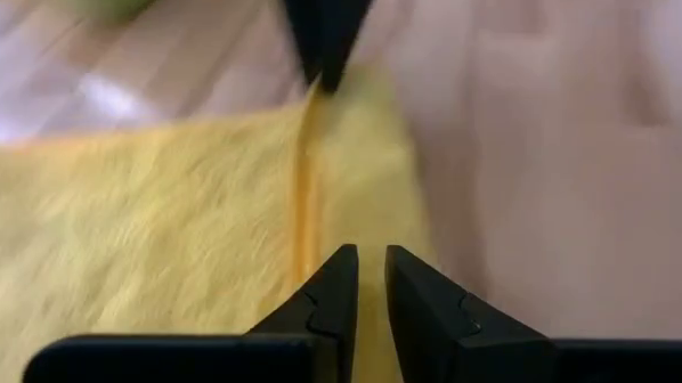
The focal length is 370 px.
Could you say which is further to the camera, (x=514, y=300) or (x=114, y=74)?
(x=114, y=74)

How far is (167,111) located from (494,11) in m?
0.205

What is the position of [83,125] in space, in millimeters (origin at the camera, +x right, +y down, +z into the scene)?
(-144, -37, 207)

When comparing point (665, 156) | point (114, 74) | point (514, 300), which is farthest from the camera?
point (114, 74)

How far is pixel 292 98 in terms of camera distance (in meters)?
0.204

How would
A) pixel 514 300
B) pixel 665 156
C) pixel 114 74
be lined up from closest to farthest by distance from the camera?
pixel 514 300 → pixel 665 156 → pixel 114 74

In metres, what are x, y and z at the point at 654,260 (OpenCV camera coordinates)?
(0.125, 0.028, 0.144)

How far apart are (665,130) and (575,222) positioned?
3.17 inches

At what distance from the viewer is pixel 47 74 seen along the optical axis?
235mm

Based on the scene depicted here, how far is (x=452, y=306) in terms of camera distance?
0.224 feet

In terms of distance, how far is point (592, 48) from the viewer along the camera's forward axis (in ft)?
0.699

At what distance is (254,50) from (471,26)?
5.25 inches

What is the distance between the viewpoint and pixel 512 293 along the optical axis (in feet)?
0.450

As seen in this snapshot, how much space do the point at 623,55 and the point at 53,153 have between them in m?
0.323

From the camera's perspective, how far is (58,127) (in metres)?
0.208

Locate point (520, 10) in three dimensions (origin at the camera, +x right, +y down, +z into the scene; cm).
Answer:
(11.2, -11.2, 22.9)

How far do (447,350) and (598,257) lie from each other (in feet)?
0.400

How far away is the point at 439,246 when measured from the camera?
146mm

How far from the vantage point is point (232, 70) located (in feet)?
0.728

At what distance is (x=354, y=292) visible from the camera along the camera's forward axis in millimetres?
77

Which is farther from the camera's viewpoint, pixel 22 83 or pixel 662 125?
pixel 22 83

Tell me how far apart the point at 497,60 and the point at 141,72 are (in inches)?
8.33

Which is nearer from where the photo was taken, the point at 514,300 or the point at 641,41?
the point at 514,300
